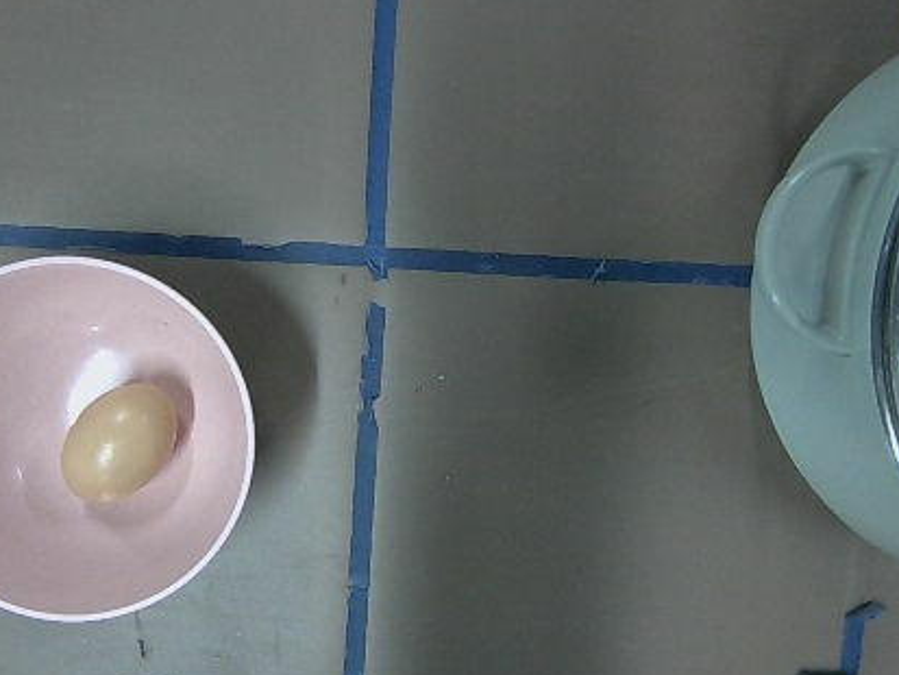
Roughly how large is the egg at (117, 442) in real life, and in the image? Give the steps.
Real span ≈ 5.8 cm
Opposite edges: (71, 489), (167, 394)
Span in the image = √((167 − 71)² + (489 − 394)²) = 135 px
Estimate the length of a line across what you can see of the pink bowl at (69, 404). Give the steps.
Real span ≈ 15.0 cm
Opposite edges: (69, 258), (69, 619)
Span in the image = 619 − 258 = 361 px
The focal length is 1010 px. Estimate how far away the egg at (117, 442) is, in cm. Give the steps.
Distance = focal length × real span ÷ span in the image = 1010 × 5.8 ÷ 135 = 43.4 cm
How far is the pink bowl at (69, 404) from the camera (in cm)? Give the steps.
Distance = focal length × real span ÷ span in the image = 1010 × 15.0 ÷ 361 = 42.0 cm
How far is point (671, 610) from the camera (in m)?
0.481
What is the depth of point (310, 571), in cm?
48.0
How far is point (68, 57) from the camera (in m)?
0.460
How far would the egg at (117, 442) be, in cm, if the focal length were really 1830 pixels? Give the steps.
Distance = focal length × real span ÷ span in the image = 1830 × 5.8 ÷ 135 = 78.6 cm
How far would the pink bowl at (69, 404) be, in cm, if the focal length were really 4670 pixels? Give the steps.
Distance = focal length × real span ÷ span in the image = 4670 × 15.0 ÷ 361 = 194.0 cm
